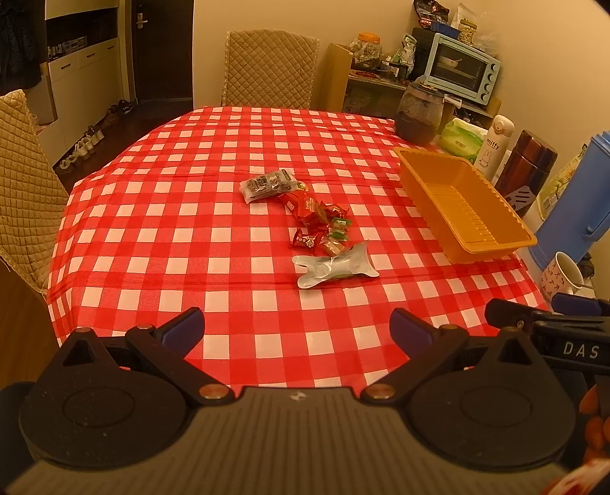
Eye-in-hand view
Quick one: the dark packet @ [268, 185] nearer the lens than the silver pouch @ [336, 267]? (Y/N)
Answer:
N.
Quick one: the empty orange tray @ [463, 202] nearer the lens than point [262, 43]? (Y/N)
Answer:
Y.
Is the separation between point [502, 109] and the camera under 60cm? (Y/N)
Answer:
N.
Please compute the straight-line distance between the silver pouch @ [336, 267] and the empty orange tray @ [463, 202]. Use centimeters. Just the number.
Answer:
38.5
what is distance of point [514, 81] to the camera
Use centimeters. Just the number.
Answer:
97.0
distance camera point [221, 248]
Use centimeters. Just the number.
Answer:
37.1
